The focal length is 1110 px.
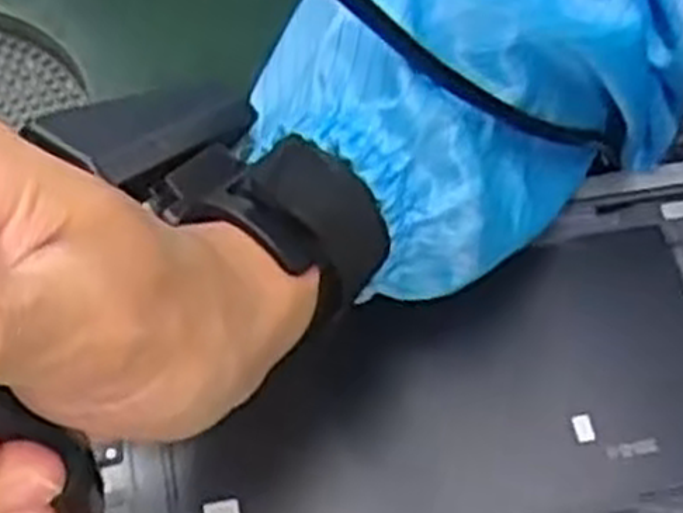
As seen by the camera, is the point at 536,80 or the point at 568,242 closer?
the point at 536,80

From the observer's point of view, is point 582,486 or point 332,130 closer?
point 332,130

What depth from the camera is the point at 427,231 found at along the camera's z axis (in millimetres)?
297

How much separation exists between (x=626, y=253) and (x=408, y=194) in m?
0.122

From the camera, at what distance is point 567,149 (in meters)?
0.355

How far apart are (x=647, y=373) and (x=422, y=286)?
9.1 centimetres

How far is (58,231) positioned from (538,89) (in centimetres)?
17.6

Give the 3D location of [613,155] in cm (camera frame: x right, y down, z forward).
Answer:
(9.6, -3.5, 39.3)

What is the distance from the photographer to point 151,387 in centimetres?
20.8

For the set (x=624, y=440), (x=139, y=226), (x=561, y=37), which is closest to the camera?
(x=139, y=226)

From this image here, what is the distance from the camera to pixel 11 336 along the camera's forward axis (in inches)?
6.77

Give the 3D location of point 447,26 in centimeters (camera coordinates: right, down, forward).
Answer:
(2.8, -6.1, 29.8)

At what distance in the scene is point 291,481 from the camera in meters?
0.336

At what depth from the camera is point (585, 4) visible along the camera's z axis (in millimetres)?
324

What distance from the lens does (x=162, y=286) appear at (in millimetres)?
216

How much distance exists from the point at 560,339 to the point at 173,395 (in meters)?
0.182

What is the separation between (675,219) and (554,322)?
6.2 cm

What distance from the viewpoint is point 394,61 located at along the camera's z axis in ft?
0.917

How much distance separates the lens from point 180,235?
234mm

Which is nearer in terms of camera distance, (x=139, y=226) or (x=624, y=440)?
(x=139, y=226)

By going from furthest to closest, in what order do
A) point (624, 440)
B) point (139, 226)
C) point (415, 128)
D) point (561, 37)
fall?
point (624, 440) > point (561, 37) > point (415, 128) > point (139, 226)

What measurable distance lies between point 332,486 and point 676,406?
0.114 meters

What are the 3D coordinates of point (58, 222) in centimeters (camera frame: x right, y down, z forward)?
(-5.3, -0.6, 20.5)
